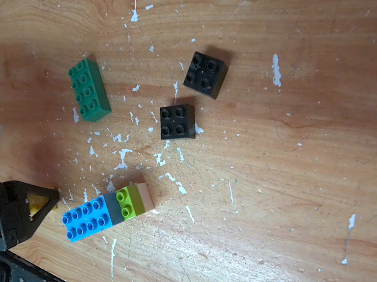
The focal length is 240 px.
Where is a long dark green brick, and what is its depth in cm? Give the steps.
Pixel: (90, 90)
Opposite edges: (75, 94), (104, 86)
Apparent size = sqrt((104 - 75)^2 + (94 - 86)^2) = 30 px
Actual size ≈ 3.6 cm
Distance from the camera = focal length * actual size / apparent size = 240 * 3.6 / 30 = 28.8 cm
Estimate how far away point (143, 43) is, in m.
0.277
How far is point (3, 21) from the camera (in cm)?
37.8
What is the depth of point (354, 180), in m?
0.201
